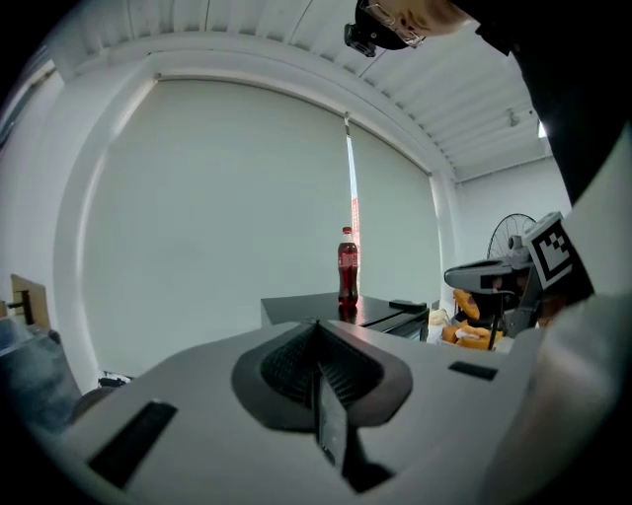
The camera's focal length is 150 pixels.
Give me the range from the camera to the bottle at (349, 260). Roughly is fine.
Roughly 16 in from the viewpoint.
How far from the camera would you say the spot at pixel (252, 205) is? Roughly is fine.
It's roughly 28 in from the lens.
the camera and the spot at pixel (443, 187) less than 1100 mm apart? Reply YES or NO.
NO.
